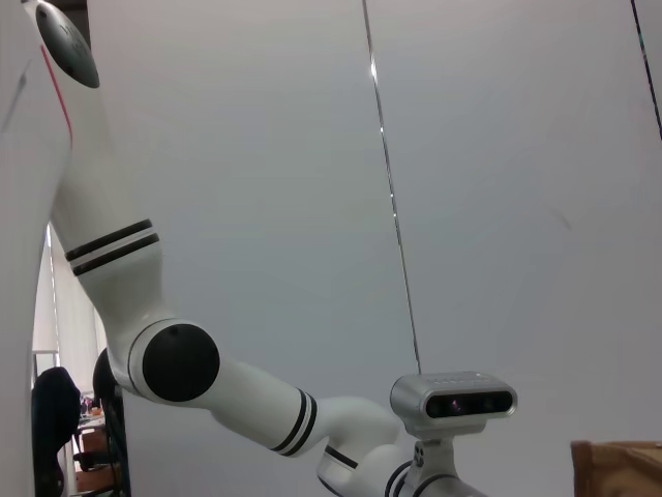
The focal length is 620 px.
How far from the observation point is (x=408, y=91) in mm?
871

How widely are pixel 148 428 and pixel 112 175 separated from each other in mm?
420

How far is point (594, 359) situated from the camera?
32.71 inches

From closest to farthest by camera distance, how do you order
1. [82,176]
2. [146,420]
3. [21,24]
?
[21,24] < [82,176] < [146,420]

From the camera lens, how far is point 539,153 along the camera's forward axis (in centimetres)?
86.8

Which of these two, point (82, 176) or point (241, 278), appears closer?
point (82, 176)

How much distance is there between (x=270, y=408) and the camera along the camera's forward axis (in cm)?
51.3

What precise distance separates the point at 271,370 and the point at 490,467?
30.6 centimetres

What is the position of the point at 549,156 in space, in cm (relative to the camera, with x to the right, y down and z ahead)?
(29.1, -12.8, 86.8)

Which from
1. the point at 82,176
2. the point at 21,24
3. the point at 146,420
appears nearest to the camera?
the point at 21,24

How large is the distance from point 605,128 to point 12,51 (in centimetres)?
76.9

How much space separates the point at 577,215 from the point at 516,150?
0.397ft

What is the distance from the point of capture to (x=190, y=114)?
834 millimetres

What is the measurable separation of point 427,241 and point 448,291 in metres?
0.072

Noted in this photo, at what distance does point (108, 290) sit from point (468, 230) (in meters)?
0.517

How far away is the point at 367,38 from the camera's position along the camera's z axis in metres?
0.878

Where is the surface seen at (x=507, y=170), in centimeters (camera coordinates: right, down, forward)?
(23.2, -10.9, 86.2)

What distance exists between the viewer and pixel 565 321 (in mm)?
836

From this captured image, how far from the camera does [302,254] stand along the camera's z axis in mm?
821

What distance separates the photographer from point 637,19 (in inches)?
35.33

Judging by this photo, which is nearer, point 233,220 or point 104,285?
point 104,285

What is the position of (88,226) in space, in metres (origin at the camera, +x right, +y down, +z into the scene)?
(-0.180, -0.017, 0.455)

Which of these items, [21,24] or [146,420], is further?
[146,420]
